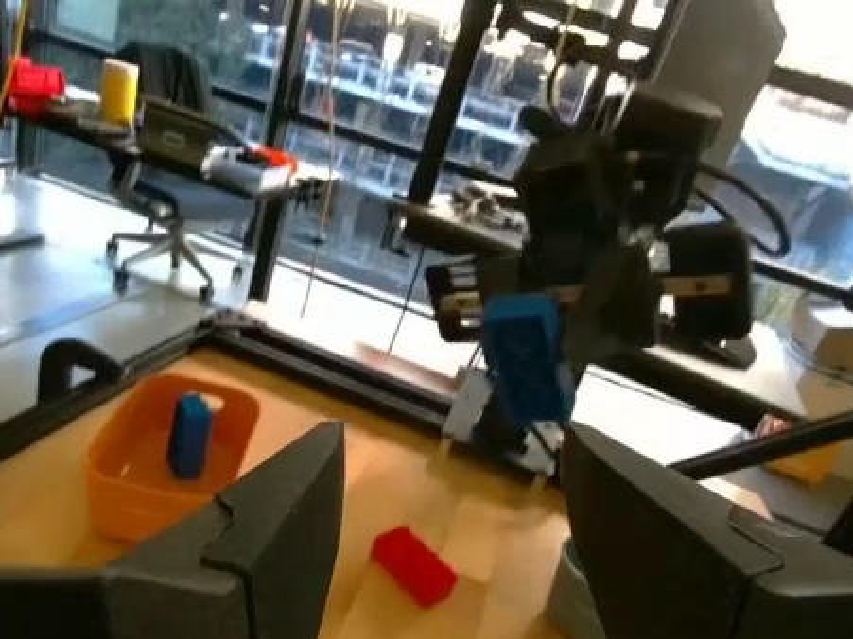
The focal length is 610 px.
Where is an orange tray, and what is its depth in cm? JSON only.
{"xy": [139, 500], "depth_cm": 41.2}
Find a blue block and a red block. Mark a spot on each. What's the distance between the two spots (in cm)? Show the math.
Blue block: at (193, 414), depth ≈ 50.5 cm
Red block: at (413, 564), depth ≈ 47.7 cm
Offset across the image ≈ 21.3 cm
Depth offset = 50.5 − 47.7 = 2.8 cm
Total distance = √(offset across the image² + depth offset²) = √(21.3² + 2.8²) = 21.5 cm
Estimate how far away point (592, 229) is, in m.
0.357
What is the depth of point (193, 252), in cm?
317.3
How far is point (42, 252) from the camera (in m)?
3.087
